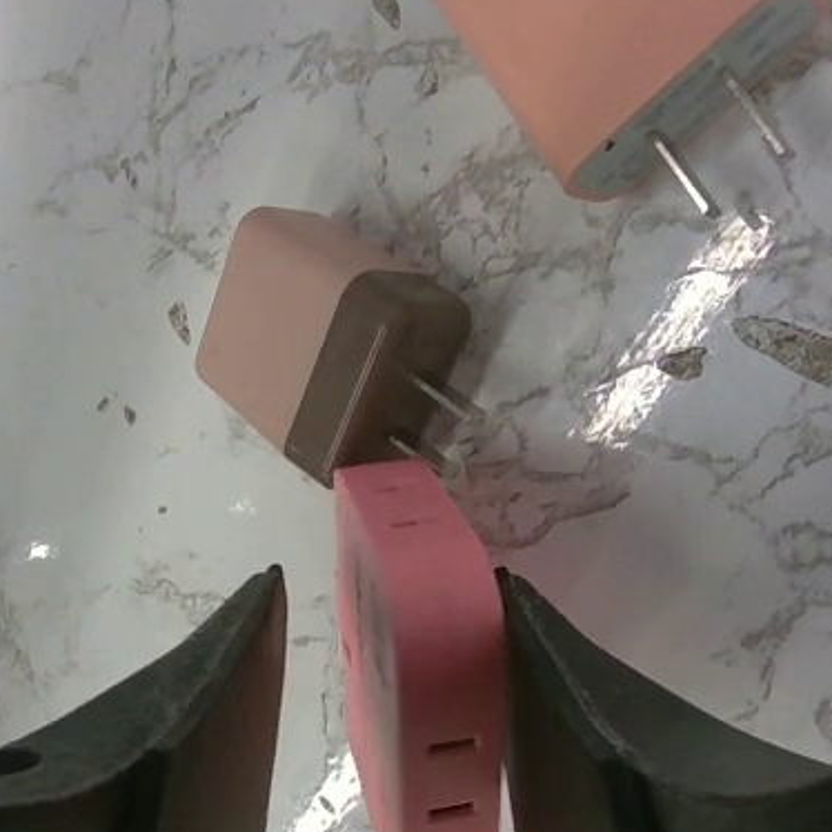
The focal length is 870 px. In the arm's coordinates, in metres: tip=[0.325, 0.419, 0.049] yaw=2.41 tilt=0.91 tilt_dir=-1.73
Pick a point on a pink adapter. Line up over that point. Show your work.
Pink adapter: at (419, 603)
Going straight down, the gripper lands at: (387, 594)
Gap right in the image ≈ 0.018 m
Gap up in the image ≈ 0.005 m
Image right, in the arm's axes = (cos(yaw), sin(yaw)) = (cos(2.41), sin(2.41)) = (-0.744, 0.668)
Image up, in the arm's axes = (-sin(yaw), cos(yaw)) = (-0.668, -0.744)
Move = gap right × image right + gap up × image up = 0.018 × (-0.744, 0.668) + 0.005 × (-0.668, -0.744) = (-0.017, 0.008) m
Goal = tip + move = (0.325, 0.419) + (-0.017, 0.008) = (0.308, 0.427) m
Distance to move = √((-0.017)² + 0.008²) = 0.019 m
Lined up before the move (within 0.02 m)? 0.019 < 0.02, so yes
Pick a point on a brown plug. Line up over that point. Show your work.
Brown plug: at (330, 343)
Going straight down, the gripper lands at: (387, 594)
Gap right in the image ≈ -0.017 m
Gap up in the image ≈ 0.043 m
Image right, in the arm's axes = (cos(yaw), sin(yaw)) = (cos(2.41), sin(2.41)) = (-0.744, 0.668)
Image up, in the arm's axes = (-sin(yaw), cos(yaw)) = (-0.668, -0.744)
Move = gap right × image right + gap up × image up = -0.017 × (-0.744, 0.668) + 0.043 × (-0.668, -0.744) = (-0.016, -0.043) m
Goal = tip + move = (0.325, 0.419) + (-0.016, -0.043) = (0.309, 0.376) m
Distance to move = √((-0.016)² + (-0.043)²) = 0.046 m
Lined up before the move (within 0.02 m)? 0.046 ≥ 0.02, so no
